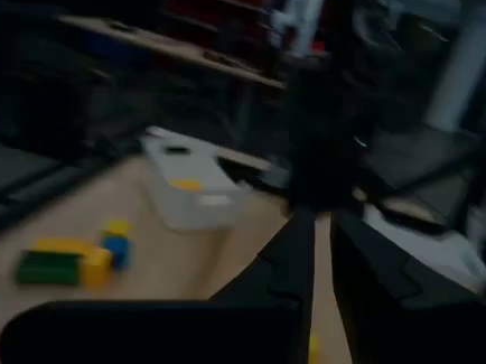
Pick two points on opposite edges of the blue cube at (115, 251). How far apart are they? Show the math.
Actual size ≈ 4.1 cm
Opposite edges: (115, 236), (115, 269)
Size in the image = 269 - 236 = 33 px
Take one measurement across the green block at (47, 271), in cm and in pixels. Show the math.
Actual size ≈ 3.5 cm
Opposite edges: (47, 283), (49, 252)
Size in the image = √((49 - 47)² + (283 - 252)²) = 31 px
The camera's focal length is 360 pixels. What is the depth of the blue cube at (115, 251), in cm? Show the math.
Depth = focal length × actual size / size in the image = 360 × 4.1 / 33 = 44.7 cm
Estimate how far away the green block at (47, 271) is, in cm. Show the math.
Depth = focal length × actual size / size in the image = 360 × 3.5 / 31 = 40.6 cm
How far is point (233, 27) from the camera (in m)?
3.225
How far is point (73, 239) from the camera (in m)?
0.455
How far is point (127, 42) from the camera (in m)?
2.630
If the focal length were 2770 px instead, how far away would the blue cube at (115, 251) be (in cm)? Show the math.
Depth = focal length × actual size / size in the image = 2770 × 4.1 / 33 = 344.2 cm
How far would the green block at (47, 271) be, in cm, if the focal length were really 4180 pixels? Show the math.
Depth = focal length × actual size / size in the image = 4180 × 3.5 / 31 = 471.9 cm
